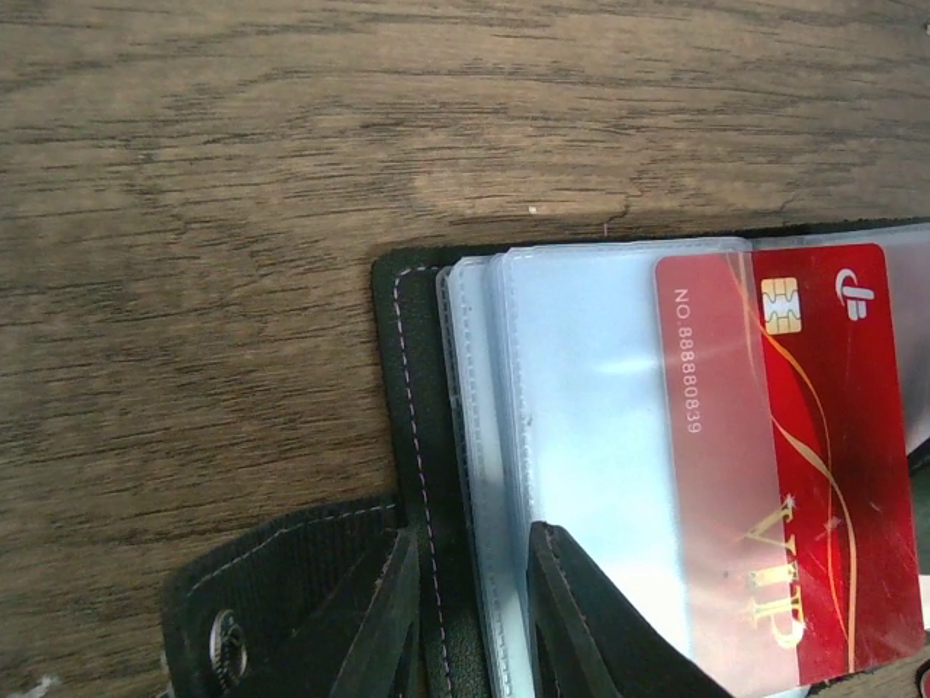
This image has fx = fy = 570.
1. How far from the camera would you say the red credit card at pixel [795, 512] is? Answer in centimetres.
11
2. Lateral shift needed to align the end effector with the red credit card at pixel [795, 512]? Answer in centimetres.
6 right
